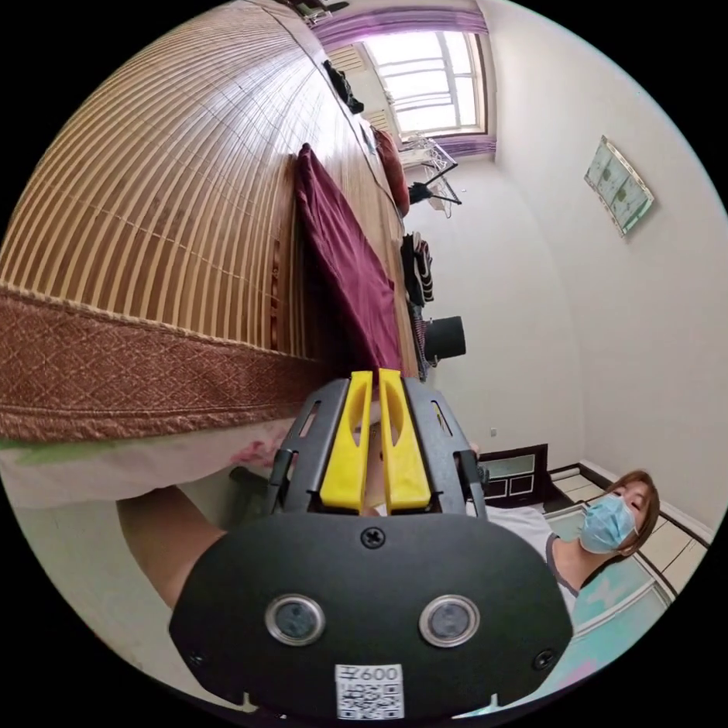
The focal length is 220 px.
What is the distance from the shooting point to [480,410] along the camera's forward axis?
4059 mm

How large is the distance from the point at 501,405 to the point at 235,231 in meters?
4.836

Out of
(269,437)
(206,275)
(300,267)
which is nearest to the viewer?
(206,275)

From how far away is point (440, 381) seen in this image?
4.374 m

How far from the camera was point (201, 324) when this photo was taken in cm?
20.9

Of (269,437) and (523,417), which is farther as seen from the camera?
(523,417)

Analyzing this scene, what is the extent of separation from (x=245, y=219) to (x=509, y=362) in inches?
187.50

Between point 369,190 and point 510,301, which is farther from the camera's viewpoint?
point 510,301

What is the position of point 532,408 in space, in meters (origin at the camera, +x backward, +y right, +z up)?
(-3.660, 3.492, -0.896)

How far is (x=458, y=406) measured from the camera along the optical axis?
165.88 inches

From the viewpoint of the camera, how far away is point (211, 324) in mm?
223

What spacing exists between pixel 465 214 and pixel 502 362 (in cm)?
355.4

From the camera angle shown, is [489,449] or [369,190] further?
[489,449]

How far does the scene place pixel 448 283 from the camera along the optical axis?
430.6 cm

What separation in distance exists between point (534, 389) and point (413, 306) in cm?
373.3

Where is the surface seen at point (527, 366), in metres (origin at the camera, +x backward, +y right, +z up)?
(-3.707, 3.335, -0.026)

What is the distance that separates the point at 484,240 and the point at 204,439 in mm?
5571

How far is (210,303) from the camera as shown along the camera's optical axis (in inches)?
8.71

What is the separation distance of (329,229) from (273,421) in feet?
1.643

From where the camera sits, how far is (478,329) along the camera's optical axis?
4.078 meters

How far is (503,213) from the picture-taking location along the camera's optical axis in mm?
3848

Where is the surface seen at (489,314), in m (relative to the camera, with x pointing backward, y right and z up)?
(-3.992, 2.556, 1.047)

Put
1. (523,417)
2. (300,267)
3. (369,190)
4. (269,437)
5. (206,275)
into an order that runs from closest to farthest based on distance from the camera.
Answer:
(206,275)
(269,437)
(300,267)
(369,190)
(523,417)
